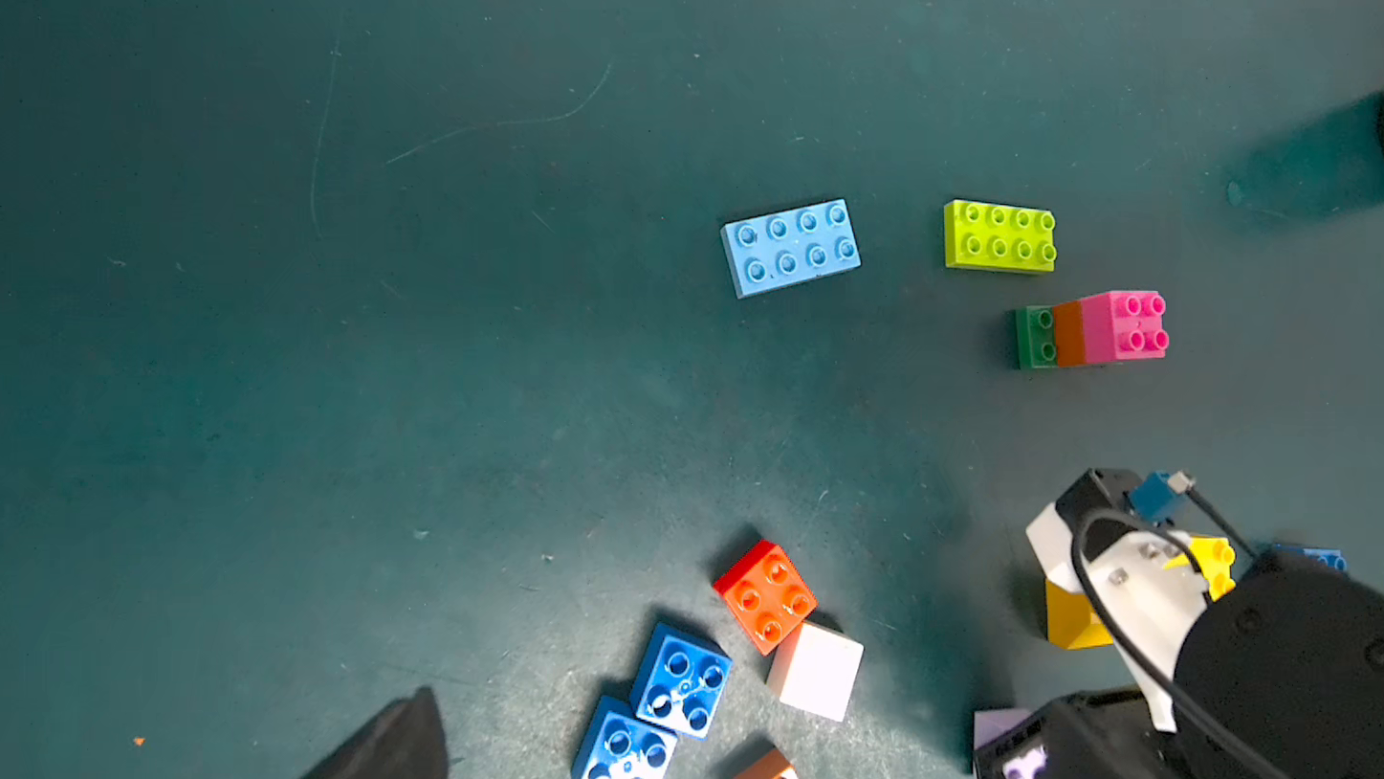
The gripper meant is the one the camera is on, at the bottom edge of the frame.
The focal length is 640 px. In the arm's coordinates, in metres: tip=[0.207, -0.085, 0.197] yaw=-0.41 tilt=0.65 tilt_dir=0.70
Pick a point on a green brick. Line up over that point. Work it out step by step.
Green brick: at (1037, 352)
Spot straight below the gripper: (602, 559)
Error right in the image ≈ 0.218 m
Error up in the image ≈ 0.089 m
Image right, in the arm's axes = (cos(yaw), sin(yaw)) = (cos(-0.41), sin(-0.41)) = (0.917, -0.399)
Image up, in the arm's axes = (-sin(yaw), cos(yaw)) = (0.399, 0.917)
Move = error right × image right + error up × image up = 0.218 × (0.917, -0.399) + 0.089 × (0.399, 0.917) = (0.235, -0.005) m
Target = tip + move = (0.207, -0.085) + (0.235, -0.005) = (0.442, -0.090) m
Distance to move = √(0.235² + (-0.005)²) = 0.235 m
Lined up to begin with (within 0.02 m)? 0.235 ≥ 0.02, so no
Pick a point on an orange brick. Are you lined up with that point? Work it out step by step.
Orange brick: at (769, 599)
Spot straight below the gripper: (602, 559)
Error right in the image ≈ 0.068 m
Error up in the image ≈ -0.017 m
Image right, in the arm's axes = (cos(yaw), sin(yaw)) = (cos(-0.41), sin(-0.41)) = (0.917, -0.399)
Image up, in the arm's axes = (-sin(yaw), cos(yaw)) = (0.399, 0.917)
Move = error right × image right + error up × image up = 0.068 × (0.917, -0.399) + (-0.017) × (0.399, 0.917) = (0.056, -0.043) m
Target = tip + move = (0.207, -0.085) + (0.056, -0.043) = (0.263, -0.128) m
Distance to move = √(0.056² + (-0.043)²) = 0.071 m
Lined up (within 0.02 m)? 0.071 ≥ 0.02, so no
